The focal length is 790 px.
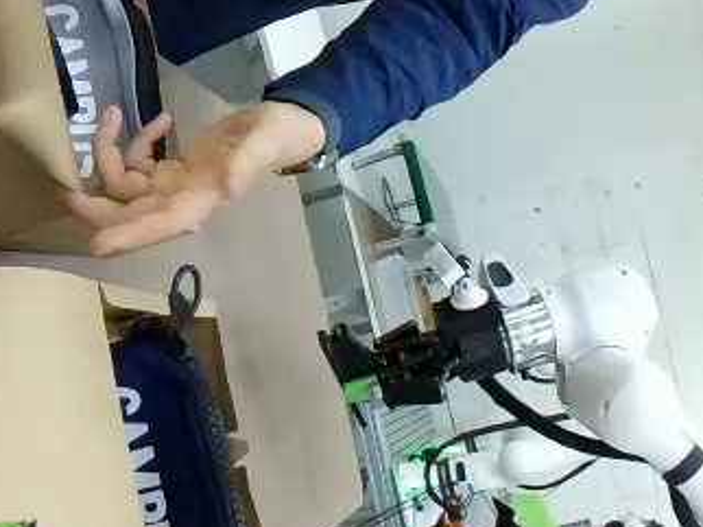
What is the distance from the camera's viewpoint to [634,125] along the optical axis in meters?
3.520

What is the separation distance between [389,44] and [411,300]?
5.703 feet

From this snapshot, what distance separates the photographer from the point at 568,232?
355.1 cm

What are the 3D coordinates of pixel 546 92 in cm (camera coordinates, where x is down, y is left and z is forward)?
(-79.8, -92.8, 360.4)

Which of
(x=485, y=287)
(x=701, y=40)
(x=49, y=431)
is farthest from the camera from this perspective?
(x=701, y=40)

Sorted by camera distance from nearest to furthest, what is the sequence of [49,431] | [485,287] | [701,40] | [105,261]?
[49,431] < [105,261] < [485,287] < [701,40]

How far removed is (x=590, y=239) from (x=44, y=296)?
3.376 meters

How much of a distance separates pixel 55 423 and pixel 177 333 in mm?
179

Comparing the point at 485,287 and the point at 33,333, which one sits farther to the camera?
the point at 485,287

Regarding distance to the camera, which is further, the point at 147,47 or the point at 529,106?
the point at 529,106

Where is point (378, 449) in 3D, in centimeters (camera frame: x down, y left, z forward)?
(51.9, -8.4, 219.1)

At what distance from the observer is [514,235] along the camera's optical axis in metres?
3.600

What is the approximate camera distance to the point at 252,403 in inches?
34.08

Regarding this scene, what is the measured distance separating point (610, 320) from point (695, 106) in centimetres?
305.7

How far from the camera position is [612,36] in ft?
11.701

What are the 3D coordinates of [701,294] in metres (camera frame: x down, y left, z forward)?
(0.114, -1.616, 3.405)

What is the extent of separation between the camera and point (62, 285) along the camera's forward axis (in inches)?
16.47

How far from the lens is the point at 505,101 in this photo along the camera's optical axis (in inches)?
143.22

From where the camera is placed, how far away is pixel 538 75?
3.612 m

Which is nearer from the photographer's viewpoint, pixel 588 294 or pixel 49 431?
pixel 49 431

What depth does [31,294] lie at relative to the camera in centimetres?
39.1

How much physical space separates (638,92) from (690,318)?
1.053m

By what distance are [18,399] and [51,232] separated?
167 millimetres
